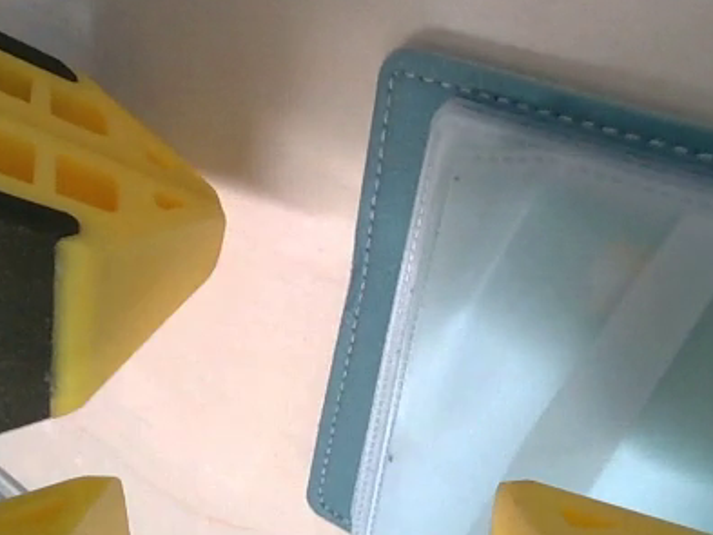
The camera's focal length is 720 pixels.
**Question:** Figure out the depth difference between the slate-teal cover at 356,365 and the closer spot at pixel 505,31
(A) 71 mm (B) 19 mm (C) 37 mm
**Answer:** C

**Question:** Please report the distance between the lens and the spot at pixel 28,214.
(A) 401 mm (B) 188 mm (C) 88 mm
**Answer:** C

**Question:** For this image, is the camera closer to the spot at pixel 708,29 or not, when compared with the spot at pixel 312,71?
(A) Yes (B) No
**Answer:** A

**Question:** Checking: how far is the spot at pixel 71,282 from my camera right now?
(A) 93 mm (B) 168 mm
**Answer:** A

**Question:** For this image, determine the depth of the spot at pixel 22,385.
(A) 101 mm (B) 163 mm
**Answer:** A

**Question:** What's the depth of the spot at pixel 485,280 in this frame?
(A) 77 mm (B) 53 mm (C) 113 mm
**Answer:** C

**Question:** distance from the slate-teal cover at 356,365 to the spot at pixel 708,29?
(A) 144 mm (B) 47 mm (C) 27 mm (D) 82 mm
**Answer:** D

